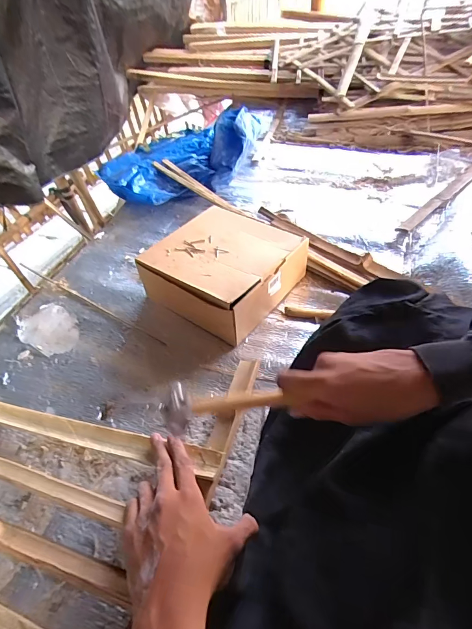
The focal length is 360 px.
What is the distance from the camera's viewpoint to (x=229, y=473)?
0.442m

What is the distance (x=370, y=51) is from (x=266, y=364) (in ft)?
4.388

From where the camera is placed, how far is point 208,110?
2.095 m

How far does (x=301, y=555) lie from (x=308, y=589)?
0.105ft

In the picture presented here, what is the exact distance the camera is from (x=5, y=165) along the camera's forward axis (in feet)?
3.549

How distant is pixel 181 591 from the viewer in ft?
1.000

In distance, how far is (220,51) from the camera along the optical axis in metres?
1.643

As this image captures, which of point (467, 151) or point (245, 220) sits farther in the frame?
point (467, 151)

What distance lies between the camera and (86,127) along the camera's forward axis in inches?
51.99

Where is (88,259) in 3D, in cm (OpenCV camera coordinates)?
(-36.6, -13.6, 89.7)

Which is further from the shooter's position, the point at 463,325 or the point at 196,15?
the point at 196,15

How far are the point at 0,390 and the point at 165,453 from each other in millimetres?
404

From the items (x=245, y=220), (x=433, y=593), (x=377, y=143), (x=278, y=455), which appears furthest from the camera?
(x=377, y=143)

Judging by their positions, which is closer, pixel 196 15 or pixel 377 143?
pixel 377 143

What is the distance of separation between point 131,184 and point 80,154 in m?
0.528

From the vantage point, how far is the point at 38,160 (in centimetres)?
118.4

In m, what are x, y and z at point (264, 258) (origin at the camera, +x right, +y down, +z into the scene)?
(0.056, -0.108, 0.707)

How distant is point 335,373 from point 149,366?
16.32 inches

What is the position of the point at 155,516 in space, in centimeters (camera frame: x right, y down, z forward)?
(-8.1, 20.5, 36.7)

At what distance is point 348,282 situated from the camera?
2.474 ft

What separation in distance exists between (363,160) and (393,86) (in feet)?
1.163

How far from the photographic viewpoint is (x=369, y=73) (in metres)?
1.283

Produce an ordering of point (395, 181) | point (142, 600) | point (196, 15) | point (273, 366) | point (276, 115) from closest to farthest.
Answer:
point (142, 600) → point (273, 366) → point (395, 181) → point (276, 115) → point (196, 15)
